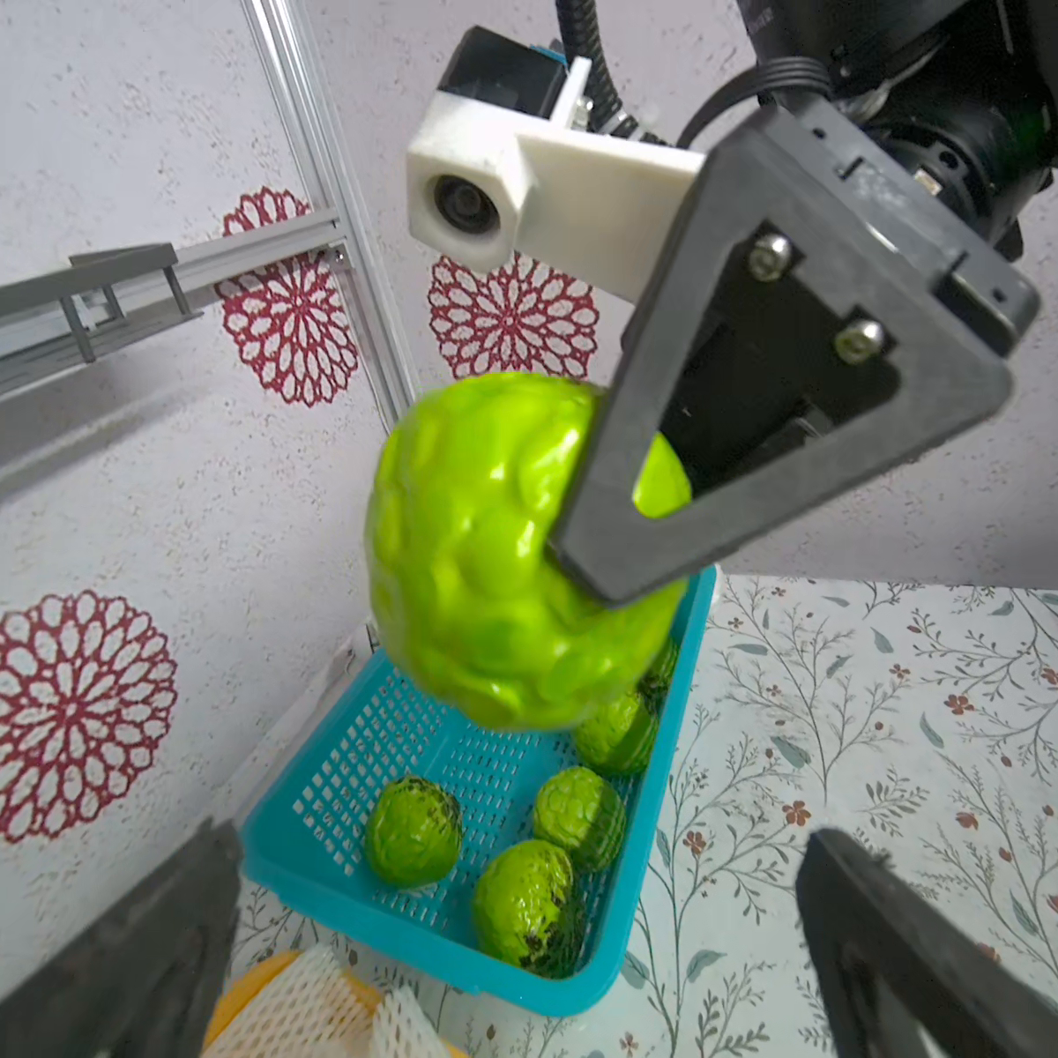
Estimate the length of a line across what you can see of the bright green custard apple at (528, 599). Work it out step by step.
Real size ≈ 6.4 cm
Edge pixels: (435, 391), (583, 722)
Apparent size = √((583 - 435)² + (722 - 391)²) = 363 px
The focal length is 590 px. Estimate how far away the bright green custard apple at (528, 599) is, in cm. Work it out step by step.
Depth = focal length · real size / apparent size = 590 · 6.4 / 363 = 10.4 cm
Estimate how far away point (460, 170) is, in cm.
14.2
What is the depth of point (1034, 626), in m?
0.509
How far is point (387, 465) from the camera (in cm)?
11.1
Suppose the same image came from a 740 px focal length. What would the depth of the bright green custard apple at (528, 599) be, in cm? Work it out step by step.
Depth = focal length · real size / apparent size = 740 · 6.4 / 363 = 13.0 cm
